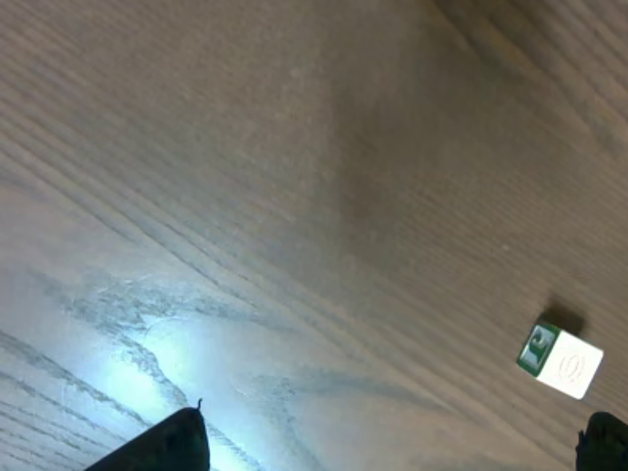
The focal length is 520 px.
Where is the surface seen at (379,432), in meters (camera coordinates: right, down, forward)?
(0.037, 0.111, 0.285)

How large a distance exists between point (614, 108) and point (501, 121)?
7.3 centimetres

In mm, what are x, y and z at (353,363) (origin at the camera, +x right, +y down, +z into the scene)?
(23, 71, 283)

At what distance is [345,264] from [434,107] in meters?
0.099

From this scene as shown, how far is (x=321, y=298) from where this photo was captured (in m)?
0.281

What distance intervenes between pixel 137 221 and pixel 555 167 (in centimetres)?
23.0

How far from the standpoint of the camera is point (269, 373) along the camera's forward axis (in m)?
0.281

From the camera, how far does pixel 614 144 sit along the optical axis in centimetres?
28.7

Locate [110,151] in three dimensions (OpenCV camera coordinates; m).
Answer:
(-0.098, -0.041, 0.272)

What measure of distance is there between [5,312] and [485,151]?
0.849 ft

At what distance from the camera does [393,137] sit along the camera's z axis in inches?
11.02

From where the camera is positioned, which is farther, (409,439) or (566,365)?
(409,439)

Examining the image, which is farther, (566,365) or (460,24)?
(460,24)

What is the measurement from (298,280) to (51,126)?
139 millimetres

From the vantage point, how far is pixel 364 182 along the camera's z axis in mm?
280

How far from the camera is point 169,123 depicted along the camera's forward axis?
27.3 centimetres

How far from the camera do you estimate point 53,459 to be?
0.277m

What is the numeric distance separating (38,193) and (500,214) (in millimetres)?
237

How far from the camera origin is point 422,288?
284 mm

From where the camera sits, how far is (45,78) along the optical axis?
0.270m
